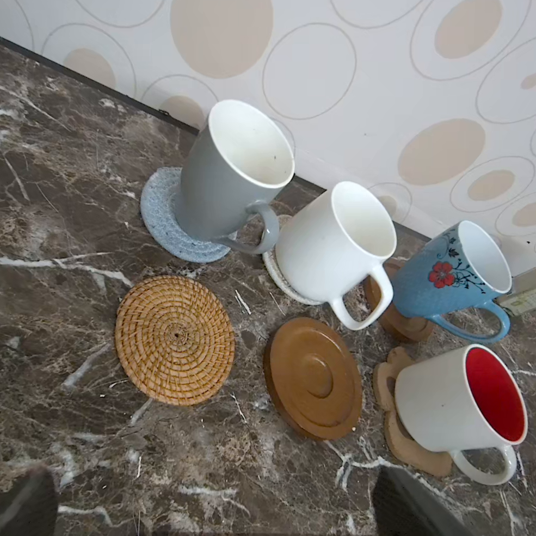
check: width of the tan round rattan coaster located at (174, 334) < 0.18 m?
Answer: Yes.
Depth estimate for the tan round rattan coaster located at (174, 334), please. No need to be exact.
Answer: It's 0.31 m away.
Give me the range from the camera to the red-lined mug. No need to be exact.
Answer: The red-lined mug sits about 0.33 m away.
The wooden disc coaster located at (436, 463) — depth? No need to be exact.
Answer: It's roughly 0.38 m from the lens.
